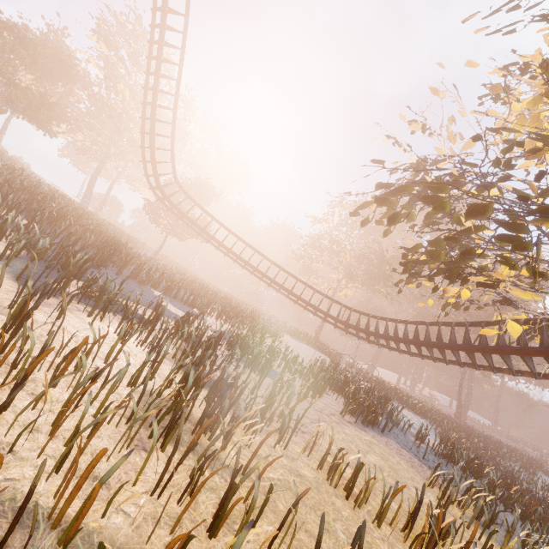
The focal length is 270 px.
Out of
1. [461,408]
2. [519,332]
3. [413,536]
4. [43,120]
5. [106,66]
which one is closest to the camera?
[413,536]

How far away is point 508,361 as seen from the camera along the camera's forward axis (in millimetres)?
11469

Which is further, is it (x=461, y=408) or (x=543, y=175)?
(x=461, y=408)

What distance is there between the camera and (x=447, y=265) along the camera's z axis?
30.5 feet

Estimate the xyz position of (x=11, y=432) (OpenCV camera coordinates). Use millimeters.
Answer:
(-3408, 2052, 3559)

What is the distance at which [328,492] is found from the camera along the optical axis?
6184 millimetres

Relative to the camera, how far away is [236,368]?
7770 millimetres

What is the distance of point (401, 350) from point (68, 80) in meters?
40.2

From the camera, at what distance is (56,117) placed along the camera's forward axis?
28094 mm

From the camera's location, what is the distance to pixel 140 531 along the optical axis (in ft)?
10.7

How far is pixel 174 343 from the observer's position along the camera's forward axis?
381 inches

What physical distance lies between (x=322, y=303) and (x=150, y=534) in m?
70.7

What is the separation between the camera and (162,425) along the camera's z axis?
5273mm

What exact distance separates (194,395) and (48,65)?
3540 centimetres

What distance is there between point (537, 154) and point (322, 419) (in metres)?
10.8

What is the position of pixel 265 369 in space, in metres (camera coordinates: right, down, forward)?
(-0.37, 3.88, 11.24)

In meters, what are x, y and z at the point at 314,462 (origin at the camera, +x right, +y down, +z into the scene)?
(1.03, 4.88, 7.11)

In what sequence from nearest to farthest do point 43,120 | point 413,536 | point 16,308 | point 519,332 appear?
point 16,308, point 413,536, point 519,332, point 43,120

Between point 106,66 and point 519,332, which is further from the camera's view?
point 106,66

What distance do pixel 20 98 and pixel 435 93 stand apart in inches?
1415

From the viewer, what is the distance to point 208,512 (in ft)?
13.2

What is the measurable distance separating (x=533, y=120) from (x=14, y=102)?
119 feet

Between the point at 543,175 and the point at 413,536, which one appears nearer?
the point at 413,536
